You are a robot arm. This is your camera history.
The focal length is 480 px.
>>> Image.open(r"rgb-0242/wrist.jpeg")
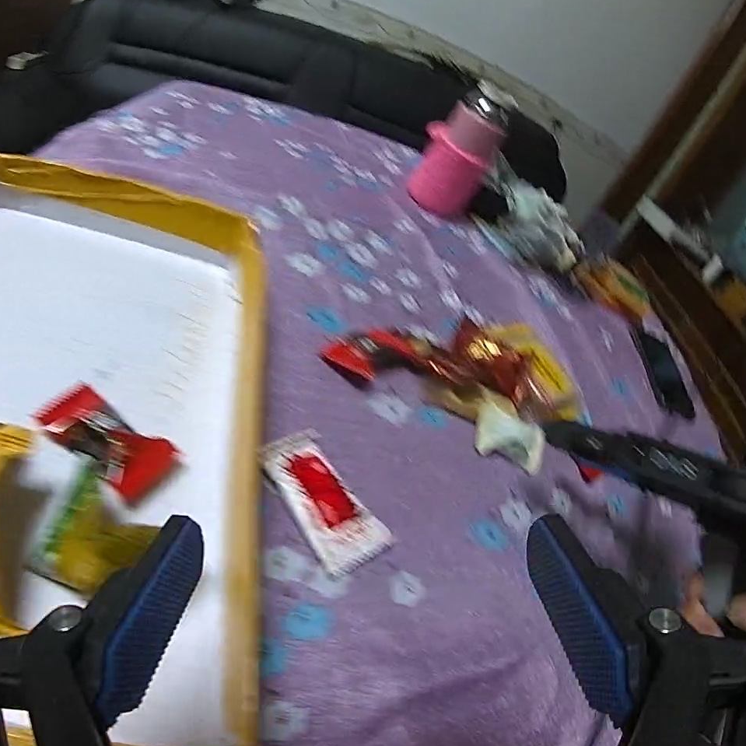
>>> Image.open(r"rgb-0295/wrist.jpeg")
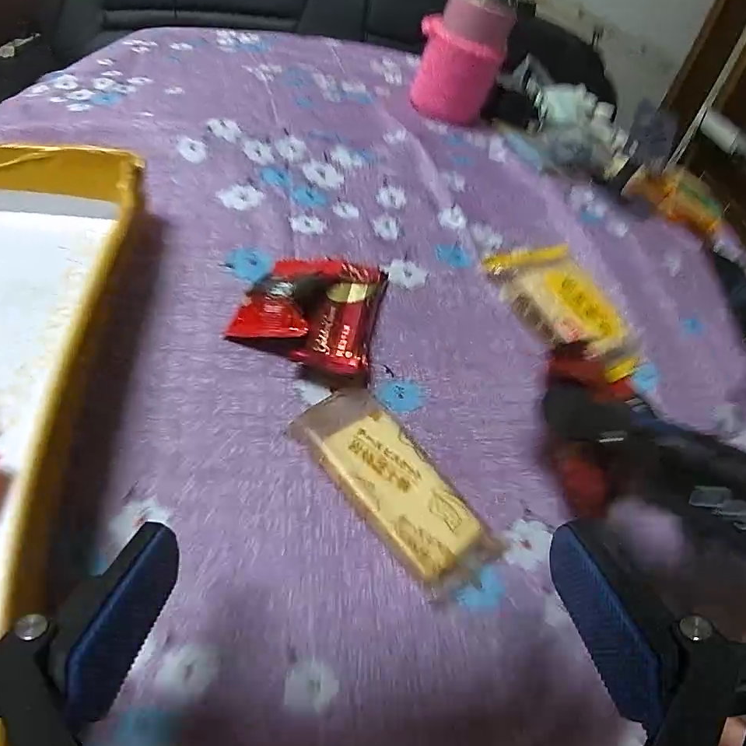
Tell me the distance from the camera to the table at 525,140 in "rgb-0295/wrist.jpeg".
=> 44.1 cm from the camera.
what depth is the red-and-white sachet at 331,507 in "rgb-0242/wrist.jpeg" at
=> That's 22.1 cm.
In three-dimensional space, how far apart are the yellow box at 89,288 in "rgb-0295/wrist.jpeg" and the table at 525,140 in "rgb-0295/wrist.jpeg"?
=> Roughly 46.3 cm in a straight line.
